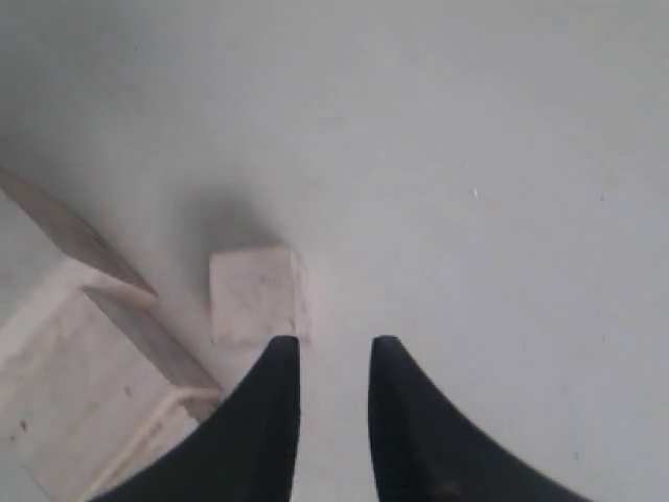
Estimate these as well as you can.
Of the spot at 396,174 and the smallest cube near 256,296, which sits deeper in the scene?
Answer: the spot at 396,174
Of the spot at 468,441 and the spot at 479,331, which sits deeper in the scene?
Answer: the spot at 479,331
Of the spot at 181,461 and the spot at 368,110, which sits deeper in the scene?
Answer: the spot at 368,110
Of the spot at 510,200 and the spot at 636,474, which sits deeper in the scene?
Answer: the spot at 510,200
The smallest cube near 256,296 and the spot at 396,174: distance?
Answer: ~103 millimeters
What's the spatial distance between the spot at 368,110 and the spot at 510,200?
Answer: ~92 millimeters
